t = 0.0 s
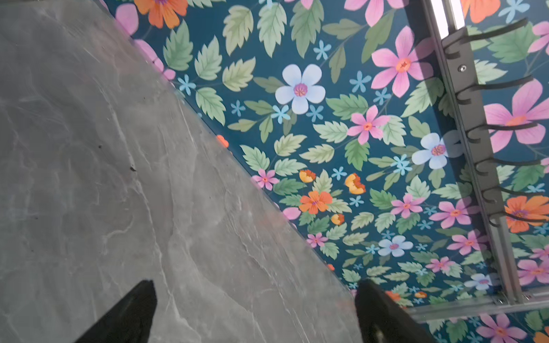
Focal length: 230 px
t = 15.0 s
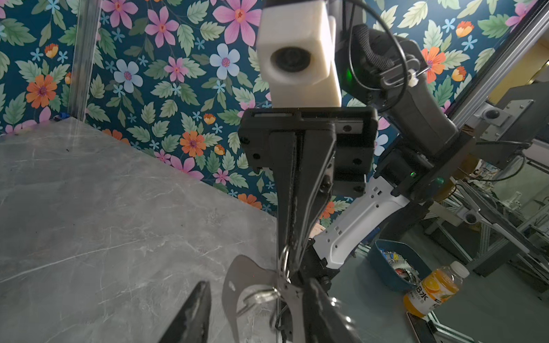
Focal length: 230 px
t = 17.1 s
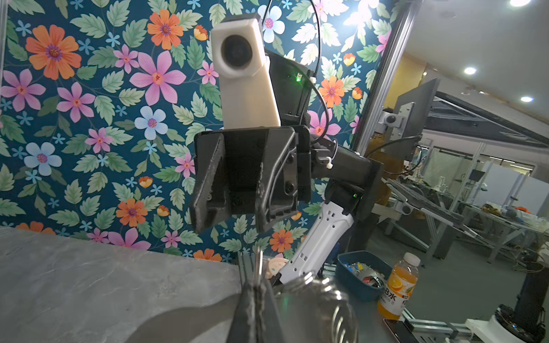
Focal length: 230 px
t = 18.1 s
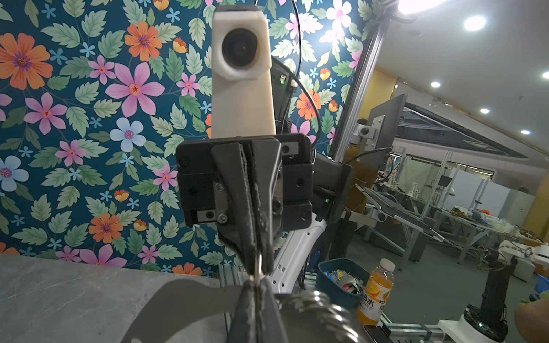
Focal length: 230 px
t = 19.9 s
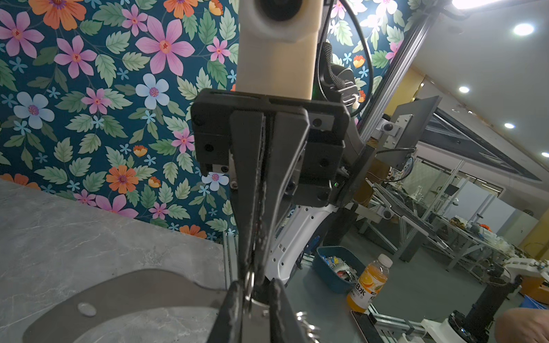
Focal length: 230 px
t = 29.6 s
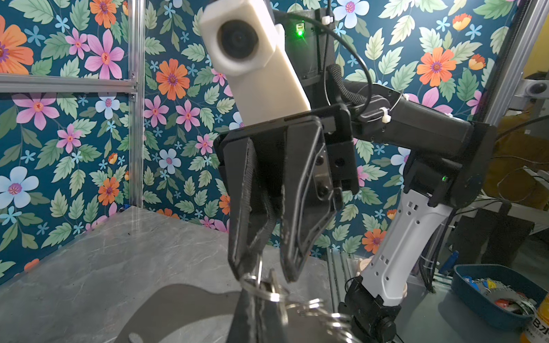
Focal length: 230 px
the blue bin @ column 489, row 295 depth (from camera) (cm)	70.2
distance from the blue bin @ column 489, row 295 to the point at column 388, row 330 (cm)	46.0
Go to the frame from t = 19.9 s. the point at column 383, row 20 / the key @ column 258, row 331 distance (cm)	85.2
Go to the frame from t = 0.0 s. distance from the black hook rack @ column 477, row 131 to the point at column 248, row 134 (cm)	40.0
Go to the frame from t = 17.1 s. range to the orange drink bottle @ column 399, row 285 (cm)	73.2
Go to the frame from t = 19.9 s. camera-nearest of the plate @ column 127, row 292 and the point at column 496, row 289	plate @ column 127, row 292
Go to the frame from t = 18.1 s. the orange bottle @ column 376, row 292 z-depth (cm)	75.5
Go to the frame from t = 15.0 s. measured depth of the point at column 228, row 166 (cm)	78.3
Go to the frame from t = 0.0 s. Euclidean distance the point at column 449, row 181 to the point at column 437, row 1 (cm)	35.4
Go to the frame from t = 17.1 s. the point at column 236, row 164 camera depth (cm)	19.9
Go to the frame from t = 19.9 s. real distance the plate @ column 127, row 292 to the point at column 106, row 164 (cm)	36.4
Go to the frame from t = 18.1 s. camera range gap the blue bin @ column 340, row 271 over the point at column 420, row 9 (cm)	30.2
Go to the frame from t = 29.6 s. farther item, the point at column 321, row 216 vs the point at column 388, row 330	point at column 388, row 330
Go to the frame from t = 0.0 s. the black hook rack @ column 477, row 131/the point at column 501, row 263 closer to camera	black hook rack @ column 477, row 131
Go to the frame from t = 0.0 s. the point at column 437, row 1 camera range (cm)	30.6
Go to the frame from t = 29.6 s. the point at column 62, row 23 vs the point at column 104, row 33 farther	point at column 104, row 33
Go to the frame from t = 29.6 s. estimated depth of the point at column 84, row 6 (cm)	51.5
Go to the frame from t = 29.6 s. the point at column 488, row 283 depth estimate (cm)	73.7
